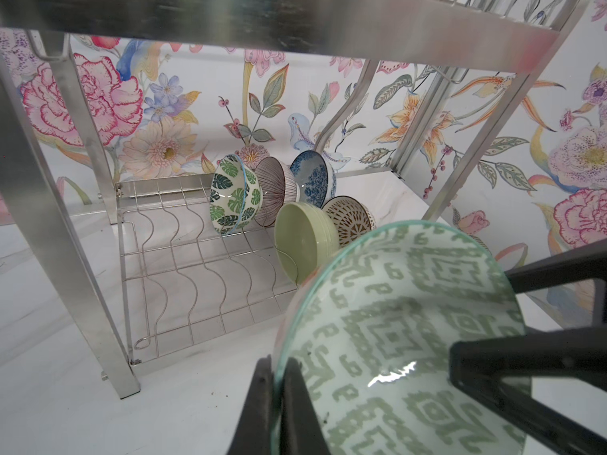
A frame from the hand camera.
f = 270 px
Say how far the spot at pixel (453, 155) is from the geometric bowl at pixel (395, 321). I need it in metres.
0.706 m

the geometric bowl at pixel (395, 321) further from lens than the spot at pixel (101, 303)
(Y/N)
N

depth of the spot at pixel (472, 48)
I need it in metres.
0.197 m

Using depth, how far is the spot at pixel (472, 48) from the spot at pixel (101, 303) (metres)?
0.316 m

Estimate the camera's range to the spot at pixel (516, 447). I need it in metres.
0.120 m

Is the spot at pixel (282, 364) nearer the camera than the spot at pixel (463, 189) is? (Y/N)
Y

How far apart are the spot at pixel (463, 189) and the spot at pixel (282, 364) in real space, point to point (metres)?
0.766 m

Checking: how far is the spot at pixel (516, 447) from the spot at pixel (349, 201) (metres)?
0.319 m

